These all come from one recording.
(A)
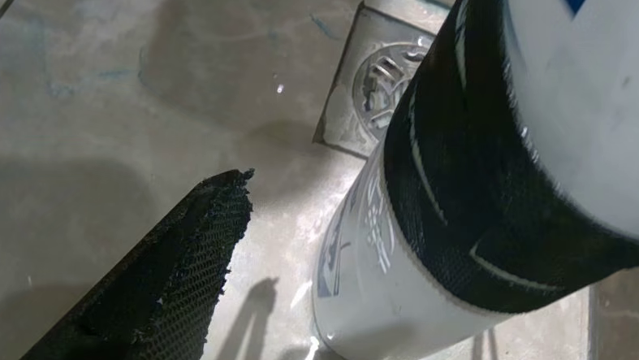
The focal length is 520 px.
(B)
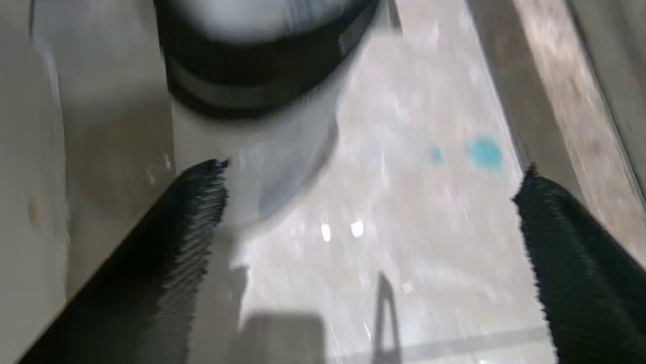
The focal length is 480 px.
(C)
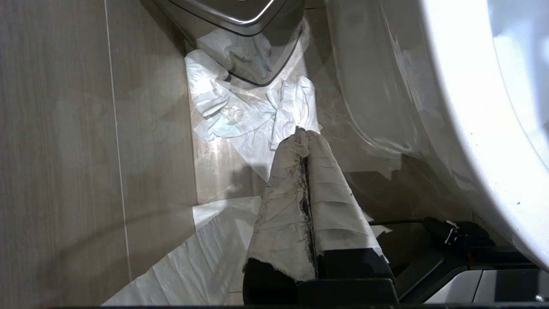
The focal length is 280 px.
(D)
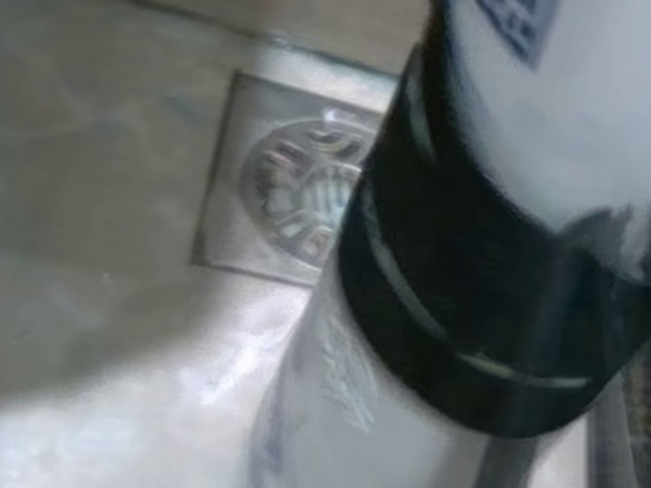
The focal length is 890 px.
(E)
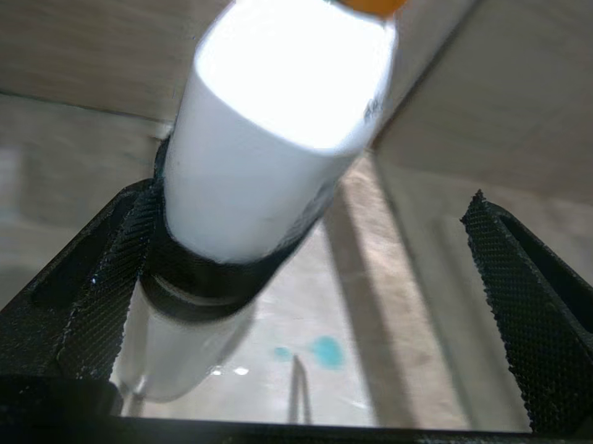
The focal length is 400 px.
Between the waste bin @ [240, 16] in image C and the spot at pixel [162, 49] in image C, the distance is 25 centimetres.
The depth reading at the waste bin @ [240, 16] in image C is 31 centimetres.
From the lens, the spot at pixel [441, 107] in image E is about 37 centimetres away.
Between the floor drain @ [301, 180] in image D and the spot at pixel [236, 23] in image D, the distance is 8 centimetres.
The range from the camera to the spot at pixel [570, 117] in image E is 39 centimetres.
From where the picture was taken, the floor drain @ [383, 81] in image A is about 31 centimetres away.
